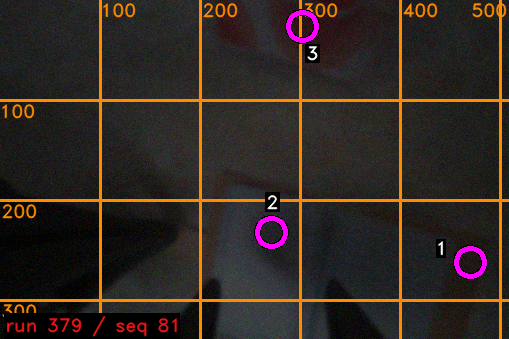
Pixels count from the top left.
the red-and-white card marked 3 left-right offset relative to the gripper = Right: 0.6 inches
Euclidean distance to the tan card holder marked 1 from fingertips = 4.5 inches
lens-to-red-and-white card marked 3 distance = 4.0 inches
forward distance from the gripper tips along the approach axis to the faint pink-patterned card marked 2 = 1.5 inches
